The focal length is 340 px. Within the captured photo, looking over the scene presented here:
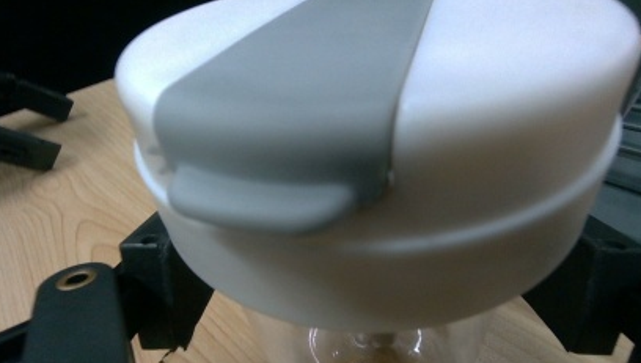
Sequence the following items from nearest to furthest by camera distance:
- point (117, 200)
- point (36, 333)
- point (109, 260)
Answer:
point (36, 333)
point (109, 260)
point (117, 200)

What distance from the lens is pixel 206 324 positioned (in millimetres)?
144

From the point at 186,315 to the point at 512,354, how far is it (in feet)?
0.373

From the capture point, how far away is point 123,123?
0.309m

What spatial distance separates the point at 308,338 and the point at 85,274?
7.8cm

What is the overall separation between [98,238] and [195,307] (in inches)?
5.92

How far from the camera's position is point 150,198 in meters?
0.216

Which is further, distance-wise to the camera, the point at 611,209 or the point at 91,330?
the point at 611,209

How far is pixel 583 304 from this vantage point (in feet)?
0.216

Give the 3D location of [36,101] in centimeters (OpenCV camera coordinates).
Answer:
(-25.5, -7.2, 30.7)

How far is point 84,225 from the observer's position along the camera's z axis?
0.203 metres

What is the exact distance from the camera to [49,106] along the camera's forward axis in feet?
1.030

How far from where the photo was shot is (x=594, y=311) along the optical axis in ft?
0.215

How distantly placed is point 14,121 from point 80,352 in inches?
15.68

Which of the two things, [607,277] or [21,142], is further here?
[21,142]

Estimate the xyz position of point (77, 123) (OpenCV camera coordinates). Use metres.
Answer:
(-0.227, -0.054, 0.319)

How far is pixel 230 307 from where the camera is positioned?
0.148 m

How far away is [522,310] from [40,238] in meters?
0.253

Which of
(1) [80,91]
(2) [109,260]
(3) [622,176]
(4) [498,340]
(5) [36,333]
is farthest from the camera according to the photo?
(1) [80,91]

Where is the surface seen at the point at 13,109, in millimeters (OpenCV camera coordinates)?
(-268, -63, 299)

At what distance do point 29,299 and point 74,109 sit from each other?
0.250 m

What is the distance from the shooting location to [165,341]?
73 mm

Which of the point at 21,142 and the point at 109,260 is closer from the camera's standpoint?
the point at 109,260
